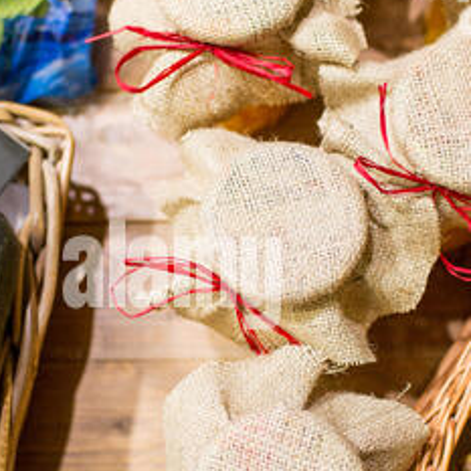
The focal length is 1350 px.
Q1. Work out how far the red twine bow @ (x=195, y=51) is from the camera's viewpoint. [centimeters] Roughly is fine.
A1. 59 centimetres

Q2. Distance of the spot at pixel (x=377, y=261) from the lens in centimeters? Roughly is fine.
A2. 57 centimetres

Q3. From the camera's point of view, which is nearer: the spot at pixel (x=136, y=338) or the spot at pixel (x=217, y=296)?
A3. the spot at pixel (x=217, y=296)

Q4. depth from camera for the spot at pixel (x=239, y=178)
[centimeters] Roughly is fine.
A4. 56 centimetres

